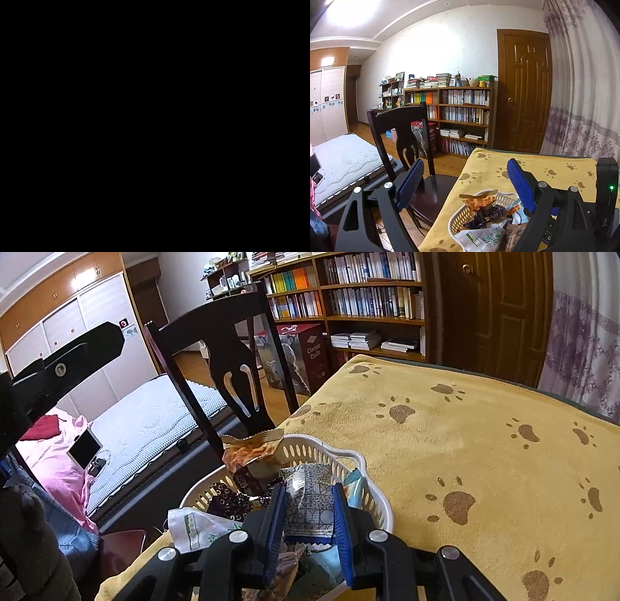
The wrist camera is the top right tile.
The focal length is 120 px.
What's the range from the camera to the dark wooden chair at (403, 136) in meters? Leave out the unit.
0.62

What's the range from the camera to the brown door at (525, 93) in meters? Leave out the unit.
1.57

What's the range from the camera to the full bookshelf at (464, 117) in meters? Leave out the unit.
1.83

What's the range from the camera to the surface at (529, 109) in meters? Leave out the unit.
1.60

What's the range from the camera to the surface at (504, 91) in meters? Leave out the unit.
1.68

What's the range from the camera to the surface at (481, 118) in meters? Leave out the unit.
1.71

